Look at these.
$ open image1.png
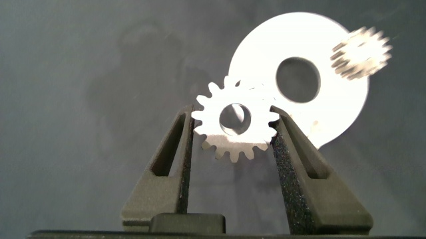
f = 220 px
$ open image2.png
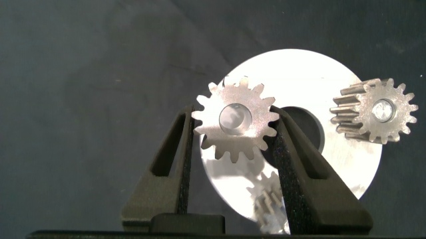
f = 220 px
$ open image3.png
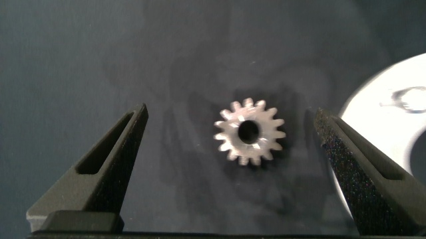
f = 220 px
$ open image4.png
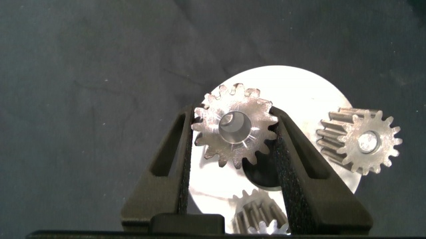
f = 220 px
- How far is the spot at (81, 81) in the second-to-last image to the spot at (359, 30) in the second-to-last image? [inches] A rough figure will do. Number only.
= 8
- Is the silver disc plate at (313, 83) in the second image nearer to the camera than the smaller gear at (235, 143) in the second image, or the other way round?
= smaller gear
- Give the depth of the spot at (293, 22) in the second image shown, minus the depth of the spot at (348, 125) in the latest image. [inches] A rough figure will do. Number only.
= 1
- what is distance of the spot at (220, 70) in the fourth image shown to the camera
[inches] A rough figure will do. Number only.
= 7
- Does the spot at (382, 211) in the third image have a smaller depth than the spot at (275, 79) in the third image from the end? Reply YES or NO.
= YES
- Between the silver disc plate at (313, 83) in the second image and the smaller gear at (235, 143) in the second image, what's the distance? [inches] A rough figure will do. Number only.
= 4
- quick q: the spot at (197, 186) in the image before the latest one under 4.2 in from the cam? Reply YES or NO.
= NO
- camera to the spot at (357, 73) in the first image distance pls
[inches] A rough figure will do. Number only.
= 8
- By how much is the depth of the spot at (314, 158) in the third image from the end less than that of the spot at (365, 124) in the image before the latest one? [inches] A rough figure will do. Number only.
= 2
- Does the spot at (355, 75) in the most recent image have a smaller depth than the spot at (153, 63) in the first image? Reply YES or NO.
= YES
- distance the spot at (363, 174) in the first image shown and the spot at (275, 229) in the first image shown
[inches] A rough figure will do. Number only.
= 4
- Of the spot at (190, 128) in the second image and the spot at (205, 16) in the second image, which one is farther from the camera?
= spot at (205, 16) in the second image
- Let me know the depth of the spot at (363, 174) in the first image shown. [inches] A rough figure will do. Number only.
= 9
